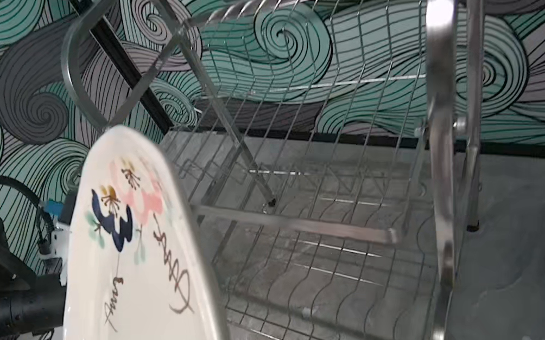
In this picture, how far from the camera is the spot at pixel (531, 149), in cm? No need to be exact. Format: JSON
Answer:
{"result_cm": 59}
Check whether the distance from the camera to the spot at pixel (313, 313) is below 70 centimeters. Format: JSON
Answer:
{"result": true}
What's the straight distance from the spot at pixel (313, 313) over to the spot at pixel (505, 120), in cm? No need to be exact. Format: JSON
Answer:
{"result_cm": 39}
